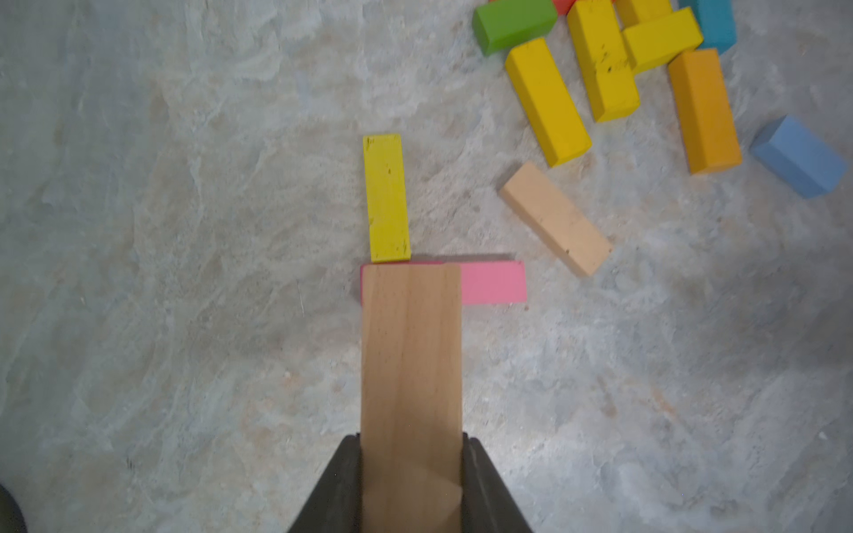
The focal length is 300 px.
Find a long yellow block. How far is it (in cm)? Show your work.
Location: (531, 67)
Opposite edges: (521, 44), (572, 158)
Span in pixels = √((572 − 521)² + (158 − 44)²) = 125 px
Actual span ≈ 9.1 cm
Distance from the camera = focal length × actual span ÷ span in pixels = 300 × 9.1 ÷ 125 = 21.8 cm
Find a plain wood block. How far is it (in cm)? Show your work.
Location: (413, 295)
Opposite edges: (361, 398), (461, 398)
Span in pixels = 461 − 361 = 100 px
Actual span ≈ 2.7 cm
Distance from the camera = focal length × actual span ÷ span in pixels = 300 × 2.7 ÷ 100 = 8.1 cm
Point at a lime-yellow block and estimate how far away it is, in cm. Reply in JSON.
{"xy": [599, 47], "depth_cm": 22.9}
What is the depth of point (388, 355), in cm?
8.2
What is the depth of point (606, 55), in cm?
22.9
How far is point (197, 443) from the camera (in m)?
0.206
